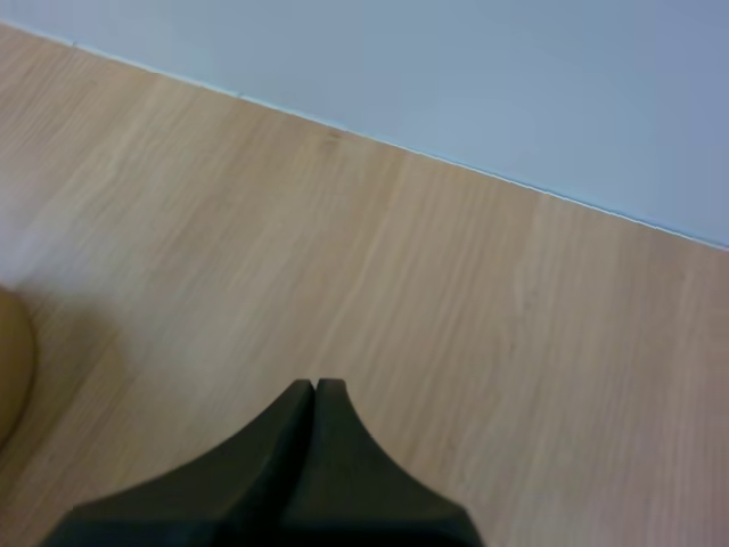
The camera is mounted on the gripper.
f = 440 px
Operator: What distance separates the surface at 305,340 from the camera?
Robot: Around 22.3 centimeters.
Operator: Determine the additional camera distance of the surface at 260,204 over the surface at 694,95.
Robot: 8.2 centimeters, approximately.
Operator: Along the viewing direction, how far away is the surface at 300,254?
Robot: Its depth is about 24.2 centimeters.
Operator: Which object, the surface at 158,386 or the surface at 80,138, has more distance to the camera?
Robot: The surface at 80,138 is the more distant one.
Operator: If you stretched a string from the surface at 260,204 straight to the surface at 300,254, how long would it be?
Robot: It's about 4.2 centimeters.
